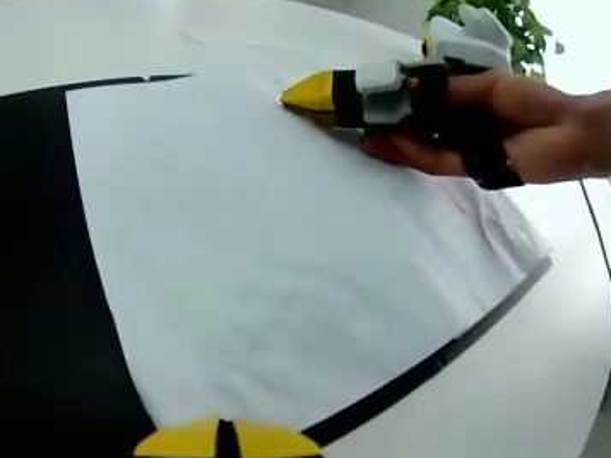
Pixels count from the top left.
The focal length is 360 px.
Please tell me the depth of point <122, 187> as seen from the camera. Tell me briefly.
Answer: The camera is separated from point <122, 187> by 179 millimetres.
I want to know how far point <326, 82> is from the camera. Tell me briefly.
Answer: Measured from the camera, point <326, 82> is 247 millimetres away.
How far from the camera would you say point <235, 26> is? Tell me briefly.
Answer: Seen from the camera, point <235, 26> lies at a depth of 525 millimetres.
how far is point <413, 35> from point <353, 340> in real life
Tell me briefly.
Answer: Point <353, 340> and point <413, 35> are 2910 millimetres apart.
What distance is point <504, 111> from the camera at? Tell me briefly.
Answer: The camera sees point <504, 111> at a depth of 197 millimetres.
